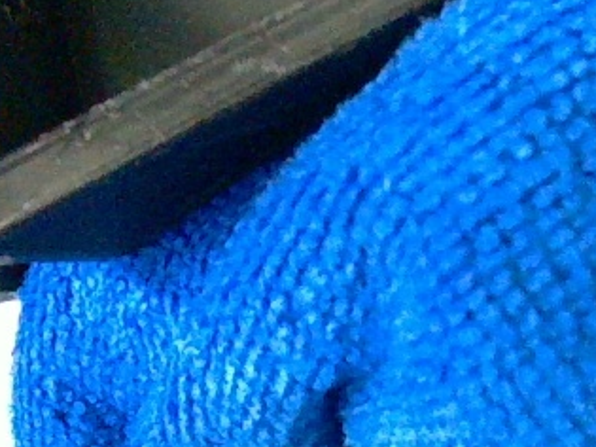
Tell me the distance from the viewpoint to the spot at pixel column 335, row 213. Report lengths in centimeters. 6.3
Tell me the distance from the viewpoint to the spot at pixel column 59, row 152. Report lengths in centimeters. 6.5
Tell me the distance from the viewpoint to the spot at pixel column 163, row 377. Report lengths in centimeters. 8.1
